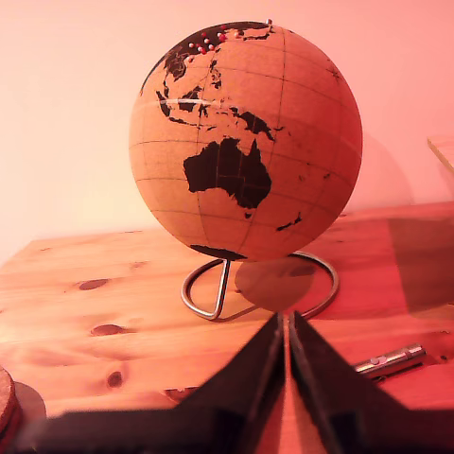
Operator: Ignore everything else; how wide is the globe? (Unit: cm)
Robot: About 22.5 cm
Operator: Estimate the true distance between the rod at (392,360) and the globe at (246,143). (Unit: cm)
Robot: About 22.9 cm
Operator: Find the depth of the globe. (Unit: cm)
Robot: About 36.8 cm
